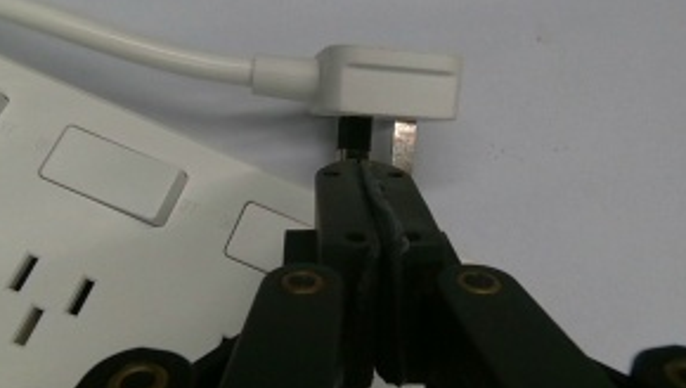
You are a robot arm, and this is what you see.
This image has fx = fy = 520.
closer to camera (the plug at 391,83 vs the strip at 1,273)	The strip.
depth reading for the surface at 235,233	0.11 m.
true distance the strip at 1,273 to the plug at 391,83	0.10 m.
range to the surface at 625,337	0.15 m.
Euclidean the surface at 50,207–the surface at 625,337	0.16 m.
